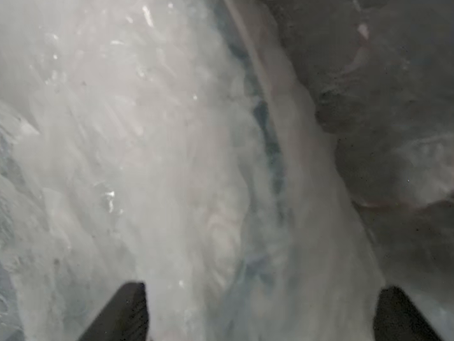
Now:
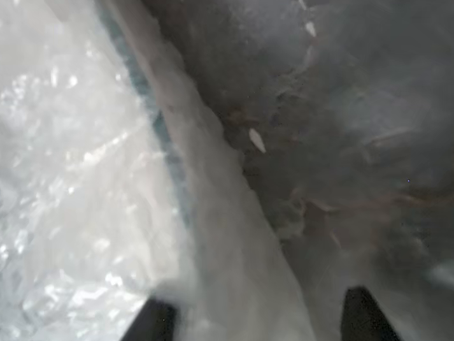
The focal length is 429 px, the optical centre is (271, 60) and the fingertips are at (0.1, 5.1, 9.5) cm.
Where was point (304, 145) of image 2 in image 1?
[345, 143]
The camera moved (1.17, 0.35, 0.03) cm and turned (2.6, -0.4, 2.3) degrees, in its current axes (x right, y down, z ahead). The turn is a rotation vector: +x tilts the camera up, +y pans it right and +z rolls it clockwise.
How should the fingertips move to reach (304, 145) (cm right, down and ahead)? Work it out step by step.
Match in image 1: (345, 143)
Lens distortion: small
With the camera's turn undone = (345, 143) rotated by (-2.6, 0.4, -2.3) degrees = (353, 160)
Disparity in x = 353 - 304 = 49 px
Pixels from centre = 353 - 271 = 82 px
Depth = (focal length * move right - pixels from centre * move ahead) / disparity = (429 * 1.17 - 82 * 0.03) / 49 = (501.93 - 2.46) / 49 = 499.47 / 49 = 10.2 cm
Right of the camera = (x - centre x) * depth / focal length = (304 - 271) * 10.2 / 429 = 0.8 cm
Down from the camera = (y - centre y) * depth / focal length = (145 - 60) * 10.2 / 429 = 2.0 cm
Offset = (right, down, depth) - fingertips = (0.8, 2.0, 10.2) - (0.1, 5.1, 9.5) = (0.7, -3.1, 0.7) cm
Between the fingers? no
